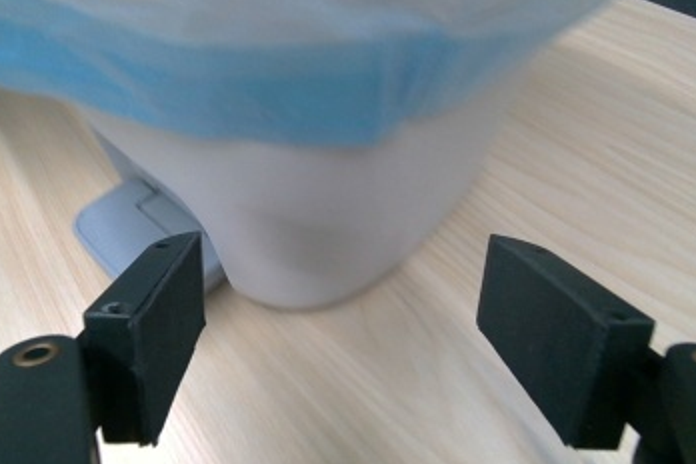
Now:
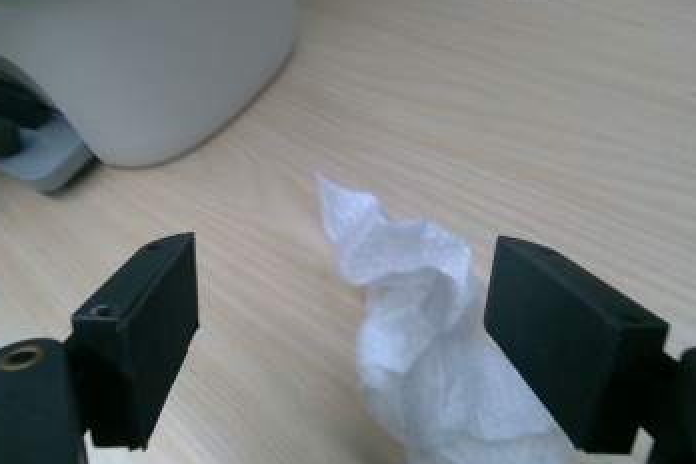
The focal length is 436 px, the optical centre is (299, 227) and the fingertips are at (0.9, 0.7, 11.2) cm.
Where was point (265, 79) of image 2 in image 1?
[445, 209]
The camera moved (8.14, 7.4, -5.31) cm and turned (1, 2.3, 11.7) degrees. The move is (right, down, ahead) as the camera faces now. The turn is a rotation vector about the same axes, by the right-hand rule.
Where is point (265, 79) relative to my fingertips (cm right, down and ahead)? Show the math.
Same point in image 1: (445, 209)
Lens distortion: small
Corrected for the turn = (445, 209) rotated by (-1, -2.3, -11.7) degrees = (420, 190)
Parallax in x = 420 - 265 = 155 px
Pixels from centre = 420 - 299 = 121 px
Depth = (focal length * move right - pixels from centre * move ahead) / parallax = (436 * 8.14 - 121 * (-5.31)) / 155 = (3549.04 - (-642.51)) / 155 = 4191.55 / 155 = 27.0 cm
Right of the camera = (x - centre x) * depth / focal length = (265 - 299) * 27.0 / 436 = -2.1 cm
Down from the camera = (y - centre y) * depth / focal length = (79 - 227) * 27.0 / 436 = -9.2 cm
From the fingertips = (right, down, depth) - fingertips = (-2.1, -9.2, 27.0) - (0.9, 0.7, 11.2) = (-3.0, -9.9, 15.8) cm
Between the fingers? no
